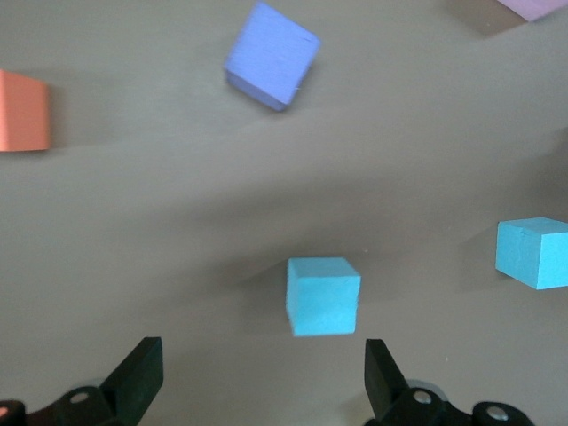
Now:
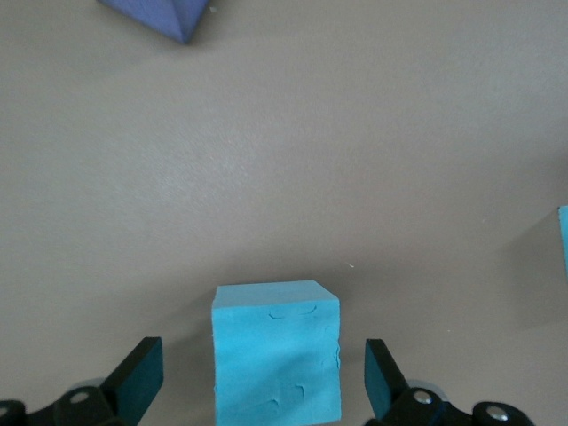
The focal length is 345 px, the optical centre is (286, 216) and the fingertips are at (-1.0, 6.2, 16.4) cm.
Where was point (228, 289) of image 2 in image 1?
[296, 261]
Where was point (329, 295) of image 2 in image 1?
[355, 272]
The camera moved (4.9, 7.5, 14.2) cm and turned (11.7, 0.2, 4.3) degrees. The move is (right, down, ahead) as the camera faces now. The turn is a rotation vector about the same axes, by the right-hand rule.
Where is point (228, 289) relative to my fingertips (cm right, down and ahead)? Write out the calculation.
Same point in image 1: (296, 261)
Lens distortion: small
Corrected for the turn = (296, 261) rotated by (-11.7, -0.2, -4.3) degrees = (302, 335)
Parallax in x = 302 - 228 = 74 px
Pixels from centre = 302 - 286 = 16 px
Depth = (focal length * move right - pixels from centre * move ahead) / parallax = (345 * 4.9 - 16 * 14.2) / 74 = (1690.5 - 227.2) / 74 = 1463.3 / 74 = 19.8 cm
Right of the camera = (x - centre x) * depth / focal length = (228 - 286) * 19.8 / 345 = -3.3 cm
Down from the camera = (y - centre y) * depth / focal length = (289 - 216) * 19.8 / 345 = 4.2 cm
Offset = (right, down, depth) - fingertips = (-3.3, 4.2, 19.8) - (-1.0, 6.2, 16.4) = (-2.3, -2.0, 3.4) cm
Would the fingertips close on that exact spot? no
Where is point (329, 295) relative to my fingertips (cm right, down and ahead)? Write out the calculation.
Same point in image 1: (355, 272)
Lens distortion: small
Corrected for the turn = (355, 272) rotated by (-11.7, -0.2, -4.3) degrees = (364, 342)
Parallax in y = 342 - 295 = 47 px
Pixels from centre = 342 - 216 = 126 px
Depth = (focal length * move down - pixels from centre * move ahead) / parallax = (345 * 7.5 - 126 * 14.2) / 47 = (2587.5 - 1789.2) / 47 = 798.3 / 47 = 17.0 cm
Right of the camera = (x - centre x) * depth / focal length = (329 - 286) * 17.0 / 345 = 2.1 cm
Down from the camera = (y - centre y) * depth / focal length = (295 - 216) * 17.0 / 345 = 3.9 cm
Offset = (right, down, depth) - fingertips = (2.1, 3.9, 17.0) - (-1.0, 6.2, 16.4) = (3.1, -2.3, 0.6) cm
Would the fingertips close on that exact spot? no
